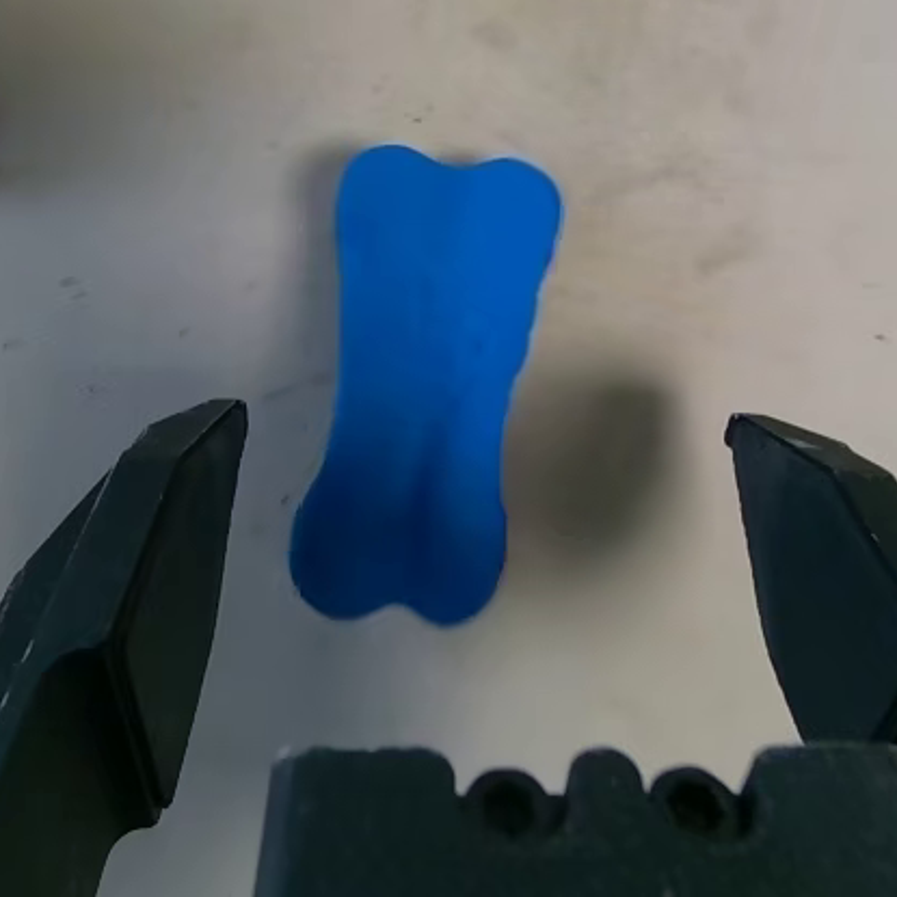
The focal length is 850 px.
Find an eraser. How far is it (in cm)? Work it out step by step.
Location: (424, 383)
Edges: (396, 604), (455, 163)
Size in pixels = √((455 - 396)² + (604 - 163)²) = 445 px
True size ≈ 7.0 cm
Depth = focal length · true size / size in pixels = 850 · 7.0 / 445 = 13.4 cm
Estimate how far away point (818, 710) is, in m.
0.09
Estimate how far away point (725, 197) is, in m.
0.14
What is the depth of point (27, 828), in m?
0.07
